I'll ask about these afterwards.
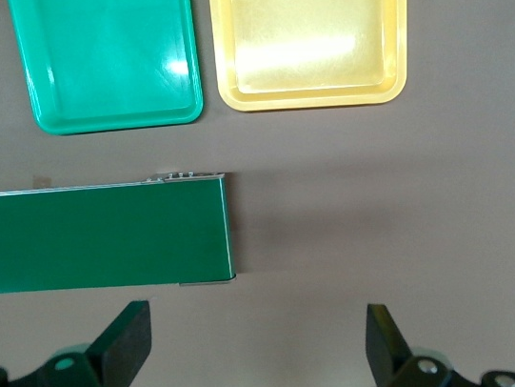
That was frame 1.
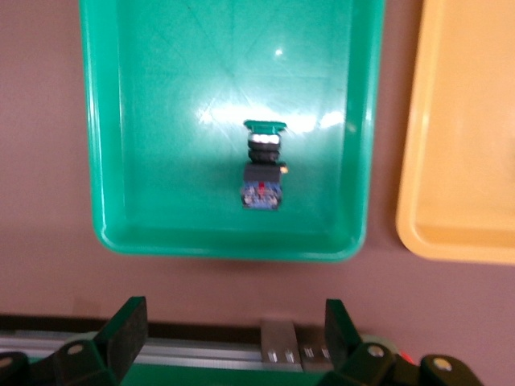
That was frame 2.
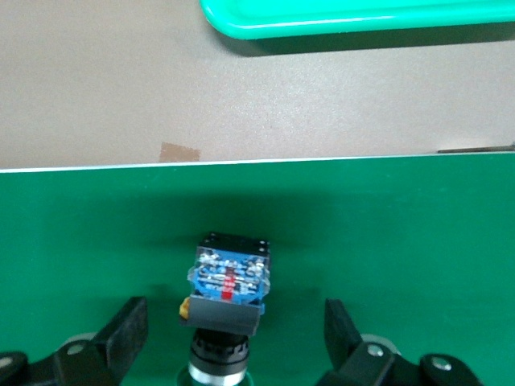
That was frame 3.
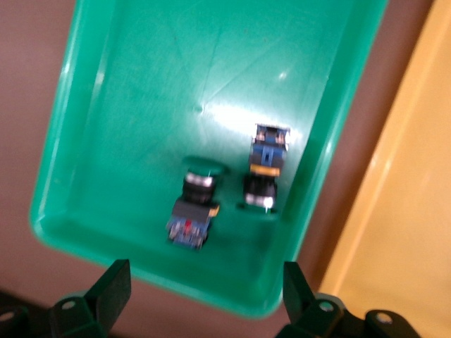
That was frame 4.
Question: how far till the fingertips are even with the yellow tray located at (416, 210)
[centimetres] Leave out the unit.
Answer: 8.0

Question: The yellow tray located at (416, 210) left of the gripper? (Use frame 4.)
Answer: no

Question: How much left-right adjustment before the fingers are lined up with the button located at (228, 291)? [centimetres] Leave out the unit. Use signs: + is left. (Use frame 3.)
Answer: 0.3

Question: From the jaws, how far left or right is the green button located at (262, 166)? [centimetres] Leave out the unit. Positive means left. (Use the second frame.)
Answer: -1.4

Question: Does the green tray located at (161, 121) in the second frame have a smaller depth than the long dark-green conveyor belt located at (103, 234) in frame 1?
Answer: yes

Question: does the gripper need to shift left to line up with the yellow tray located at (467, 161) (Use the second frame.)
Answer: no

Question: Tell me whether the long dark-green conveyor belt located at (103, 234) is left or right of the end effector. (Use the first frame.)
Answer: left

